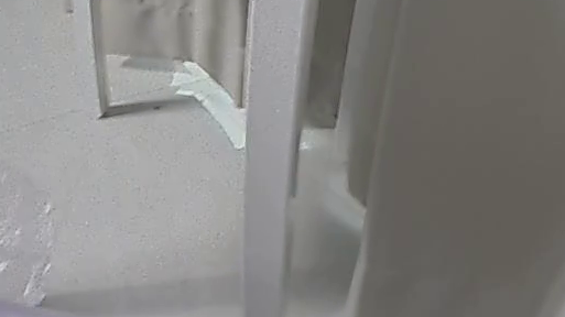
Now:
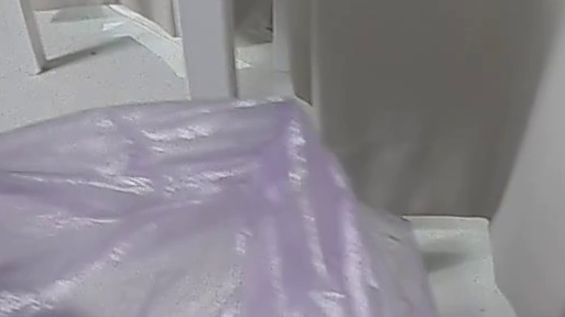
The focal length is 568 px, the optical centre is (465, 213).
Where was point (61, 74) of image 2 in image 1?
[121, 123]
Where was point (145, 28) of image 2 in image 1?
[213, 91]
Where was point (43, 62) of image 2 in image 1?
[105, 107]
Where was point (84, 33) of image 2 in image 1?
[151, 84]
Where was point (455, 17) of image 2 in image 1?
[525, 157]
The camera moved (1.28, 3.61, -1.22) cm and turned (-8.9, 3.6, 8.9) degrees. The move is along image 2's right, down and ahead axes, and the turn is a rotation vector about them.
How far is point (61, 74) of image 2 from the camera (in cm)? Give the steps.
Same point in image 1: (121, 123)
Lens distortion: too large to triangulate
Estimated depth ≈ 61.6 cm
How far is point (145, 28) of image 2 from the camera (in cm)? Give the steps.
Same point in image 1: (213, 91)
Lens distortion: too large to triangulate
Estimated depth ≈ 69.3 cm
